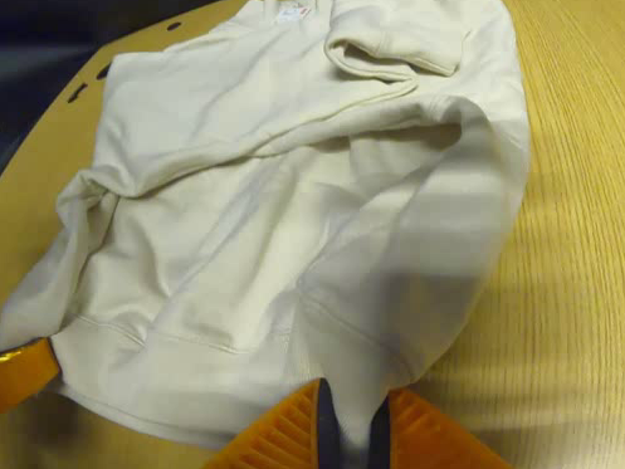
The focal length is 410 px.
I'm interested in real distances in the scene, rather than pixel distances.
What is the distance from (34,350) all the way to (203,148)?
0.19 m

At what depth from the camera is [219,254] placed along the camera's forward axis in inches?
8.50

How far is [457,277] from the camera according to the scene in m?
0.15

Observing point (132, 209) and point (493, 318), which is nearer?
point (493, 318)

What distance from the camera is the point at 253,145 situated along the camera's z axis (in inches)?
10.54

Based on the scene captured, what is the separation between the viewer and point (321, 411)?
11.5 centimetres

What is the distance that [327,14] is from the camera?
0.36 meters

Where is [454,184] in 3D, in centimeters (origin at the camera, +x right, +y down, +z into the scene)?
(6.0, -2.4, 16.1)

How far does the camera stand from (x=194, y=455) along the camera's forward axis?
0.18 meters

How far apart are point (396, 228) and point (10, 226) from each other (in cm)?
47.6

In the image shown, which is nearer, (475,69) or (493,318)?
(493,318)

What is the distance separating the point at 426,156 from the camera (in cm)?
22.3

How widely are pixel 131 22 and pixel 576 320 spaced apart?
2.442 feet

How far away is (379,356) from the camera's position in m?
0.14

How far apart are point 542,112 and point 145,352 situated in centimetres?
29.2

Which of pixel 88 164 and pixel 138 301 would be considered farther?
pixel 88 164

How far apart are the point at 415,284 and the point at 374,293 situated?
0.02 metres

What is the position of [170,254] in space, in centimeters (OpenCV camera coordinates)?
(-9.5, 1.6, 25.7)

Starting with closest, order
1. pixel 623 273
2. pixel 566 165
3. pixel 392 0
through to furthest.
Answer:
pixel 623 273 → pixel 566 165 → pixel 392 0

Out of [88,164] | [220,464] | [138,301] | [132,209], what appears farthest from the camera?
[88,164]

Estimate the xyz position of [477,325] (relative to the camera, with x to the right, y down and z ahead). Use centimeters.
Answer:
(7.8, 5.0, 17.6)

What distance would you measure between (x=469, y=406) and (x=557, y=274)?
8.4 cm

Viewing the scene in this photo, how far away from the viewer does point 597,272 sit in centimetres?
16.2
